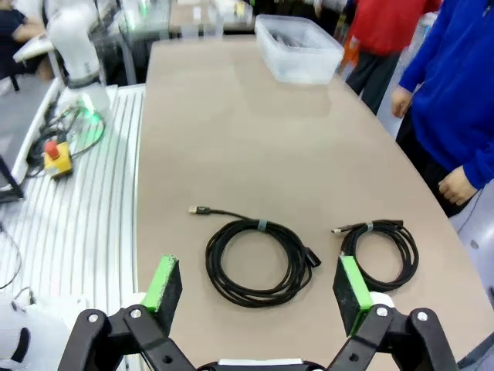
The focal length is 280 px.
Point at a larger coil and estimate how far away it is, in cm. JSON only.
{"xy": [258, 261], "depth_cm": 40.9}
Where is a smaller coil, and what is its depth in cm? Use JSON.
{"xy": [383, 245], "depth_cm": 43.9}
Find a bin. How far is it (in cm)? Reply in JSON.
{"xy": [297, 54], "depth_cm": 66.8}
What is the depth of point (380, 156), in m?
0.585
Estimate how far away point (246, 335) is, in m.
0.339
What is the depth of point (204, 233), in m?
0.436
